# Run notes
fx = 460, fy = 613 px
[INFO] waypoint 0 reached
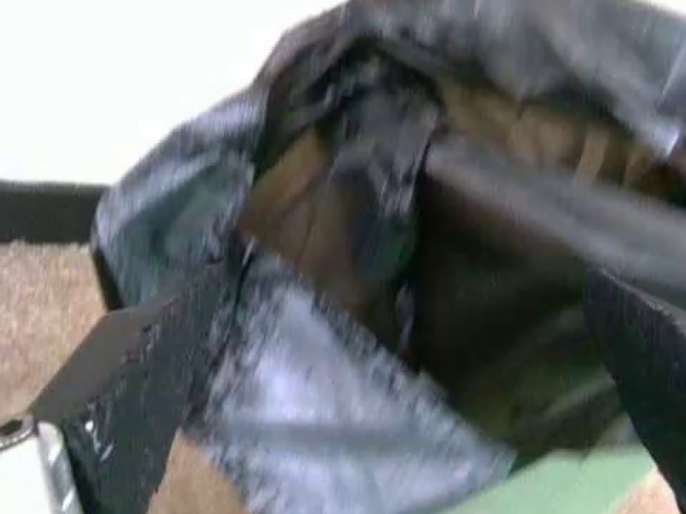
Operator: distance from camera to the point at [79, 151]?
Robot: Around 443 millimeters.
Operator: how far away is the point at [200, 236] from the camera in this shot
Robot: About 164 millimeters.
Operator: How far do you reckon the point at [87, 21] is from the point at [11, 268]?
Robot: About 182 millimeters apart.
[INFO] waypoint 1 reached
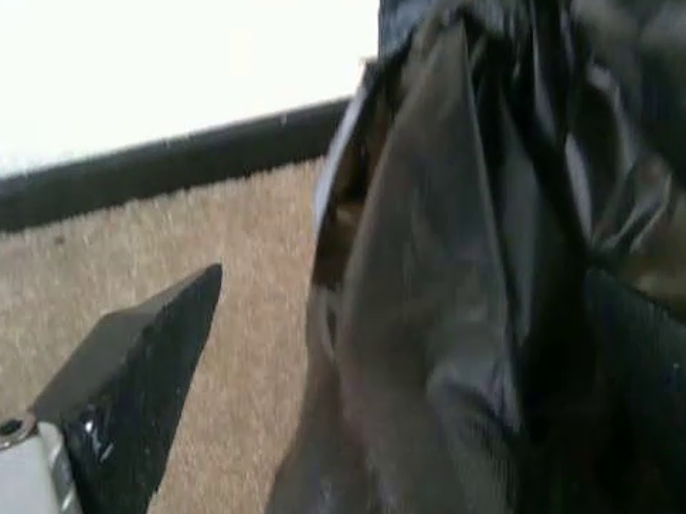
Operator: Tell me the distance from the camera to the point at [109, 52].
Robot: About 350 millimeters.
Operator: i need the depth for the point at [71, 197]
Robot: Estimated at 431 millimeters.
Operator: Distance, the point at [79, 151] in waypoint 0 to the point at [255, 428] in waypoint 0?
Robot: 370 millimeters or so.
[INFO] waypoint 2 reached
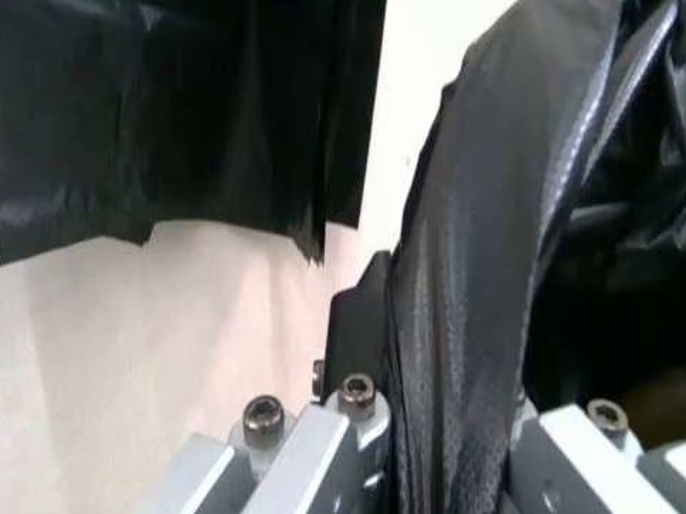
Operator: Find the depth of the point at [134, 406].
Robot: 411 millimeters, roughly.
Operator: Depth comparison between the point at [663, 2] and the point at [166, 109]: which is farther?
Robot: It would be the point at [166, 109].
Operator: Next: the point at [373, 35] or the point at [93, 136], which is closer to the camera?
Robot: Closer: the point at [93, 136]
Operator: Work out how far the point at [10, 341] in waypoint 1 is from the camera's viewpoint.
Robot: Roughly 404 millimeters.
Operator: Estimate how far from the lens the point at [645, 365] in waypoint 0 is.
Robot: Roughly 96 millimeters.
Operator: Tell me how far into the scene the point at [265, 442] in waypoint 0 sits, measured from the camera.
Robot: It's about 168 millimeters away.
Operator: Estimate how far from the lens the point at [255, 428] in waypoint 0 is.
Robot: It's 169 millimeters away.
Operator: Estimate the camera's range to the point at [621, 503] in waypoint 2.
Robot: Estimated at 62 millimeters.
